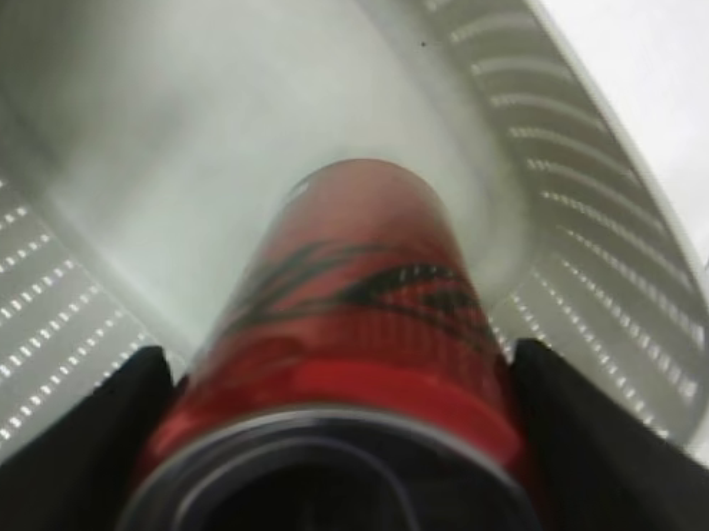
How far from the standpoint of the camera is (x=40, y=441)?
0.289 feet

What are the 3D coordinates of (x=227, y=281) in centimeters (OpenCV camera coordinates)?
(-5.0, 0.6, 27.7)

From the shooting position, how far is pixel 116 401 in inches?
3.84

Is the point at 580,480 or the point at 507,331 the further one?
the point at 507,331

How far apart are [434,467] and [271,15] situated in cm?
20.8

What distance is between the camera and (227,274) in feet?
0.905

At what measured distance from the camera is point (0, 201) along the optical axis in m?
0.261

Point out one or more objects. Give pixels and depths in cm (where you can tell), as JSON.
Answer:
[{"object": "basket", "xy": [29, 255], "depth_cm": 26.6}, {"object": "cola", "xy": [354, 296]}]

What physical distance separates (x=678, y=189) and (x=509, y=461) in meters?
0.223

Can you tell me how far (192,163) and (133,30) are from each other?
0.051 meters

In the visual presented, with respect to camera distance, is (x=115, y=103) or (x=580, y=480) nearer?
(x=580, y=480)

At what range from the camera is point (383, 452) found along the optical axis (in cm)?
7.6

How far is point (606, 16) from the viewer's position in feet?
0.846

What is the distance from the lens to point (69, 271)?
0.899 ft

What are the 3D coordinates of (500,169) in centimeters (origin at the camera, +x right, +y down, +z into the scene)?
(5.6, -3.7, 26.9)

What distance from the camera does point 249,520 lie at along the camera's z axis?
0.254ft

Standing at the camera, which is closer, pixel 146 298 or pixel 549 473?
pixel 549 473

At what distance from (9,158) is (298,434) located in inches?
9.15
